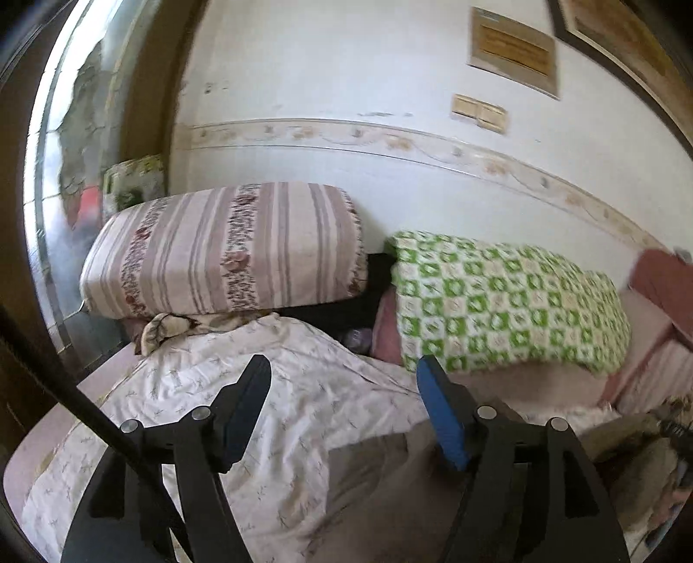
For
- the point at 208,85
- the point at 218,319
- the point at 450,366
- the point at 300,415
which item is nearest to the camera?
the point at 300,415

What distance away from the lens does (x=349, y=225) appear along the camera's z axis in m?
0.569

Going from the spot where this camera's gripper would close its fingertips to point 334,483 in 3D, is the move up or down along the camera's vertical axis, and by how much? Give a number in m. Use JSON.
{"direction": "down", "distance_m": 0.223}

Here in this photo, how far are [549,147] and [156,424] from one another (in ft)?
3.944

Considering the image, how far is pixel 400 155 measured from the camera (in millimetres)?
695

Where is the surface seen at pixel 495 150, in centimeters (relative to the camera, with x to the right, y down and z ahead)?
(44.6, -41.3, 62.1)

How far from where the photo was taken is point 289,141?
0.746 metres

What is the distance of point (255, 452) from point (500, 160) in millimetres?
922

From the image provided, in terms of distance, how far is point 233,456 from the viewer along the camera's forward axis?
0.065m

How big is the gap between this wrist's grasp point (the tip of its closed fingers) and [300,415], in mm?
368

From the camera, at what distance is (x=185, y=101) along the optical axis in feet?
2.263

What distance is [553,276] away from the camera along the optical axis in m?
0.461

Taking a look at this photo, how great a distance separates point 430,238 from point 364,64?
1.953ft

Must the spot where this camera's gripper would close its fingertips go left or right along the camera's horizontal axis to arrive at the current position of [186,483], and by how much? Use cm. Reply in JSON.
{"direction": "left", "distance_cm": 3.8}

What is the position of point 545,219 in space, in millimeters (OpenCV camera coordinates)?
(632, -222, 645)

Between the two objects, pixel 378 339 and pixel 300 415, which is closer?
pixel 300 415

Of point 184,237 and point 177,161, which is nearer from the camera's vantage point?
point 184,237

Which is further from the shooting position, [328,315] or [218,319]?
[328,315]

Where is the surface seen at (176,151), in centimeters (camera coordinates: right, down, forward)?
(-64.0, -52.6, 76.8)

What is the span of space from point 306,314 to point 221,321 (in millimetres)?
200

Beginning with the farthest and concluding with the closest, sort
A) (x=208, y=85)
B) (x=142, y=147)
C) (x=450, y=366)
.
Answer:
1. (x=208, y=85)
2. (x=142, y=147)
3. (x=450, y=366)

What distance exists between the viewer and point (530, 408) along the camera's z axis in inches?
20.03

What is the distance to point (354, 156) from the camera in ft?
2.376

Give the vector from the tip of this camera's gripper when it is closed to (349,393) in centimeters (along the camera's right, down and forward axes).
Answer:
(0.9, 17.3, 38.2)

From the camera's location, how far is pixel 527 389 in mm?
511

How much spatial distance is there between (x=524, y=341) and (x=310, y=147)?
78.0 cm

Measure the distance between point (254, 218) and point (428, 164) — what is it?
50.2cm
